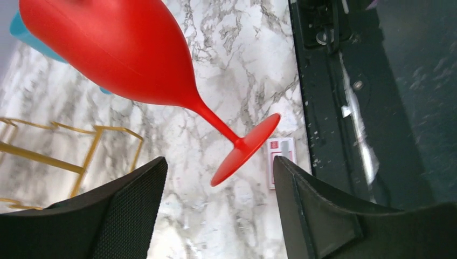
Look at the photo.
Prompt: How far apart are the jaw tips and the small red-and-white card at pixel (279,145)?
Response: 18.3 cm away.

